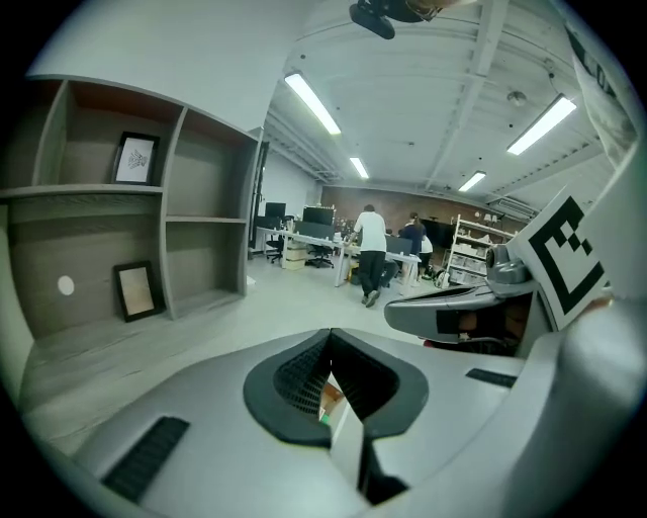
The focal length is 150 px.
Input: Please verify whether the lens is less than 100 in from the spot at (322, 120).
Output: Yes
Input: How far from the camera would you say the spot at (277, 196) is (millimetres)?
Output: 3593 mm
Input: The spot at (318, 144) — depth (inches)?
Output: 114.1 in
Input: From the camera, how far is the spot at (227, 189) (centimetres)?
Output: 46.9 cm
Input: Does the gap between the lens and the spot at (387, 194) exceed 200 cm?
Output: Yes
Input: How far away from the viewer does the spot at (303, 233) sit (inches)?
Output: 105.0 in
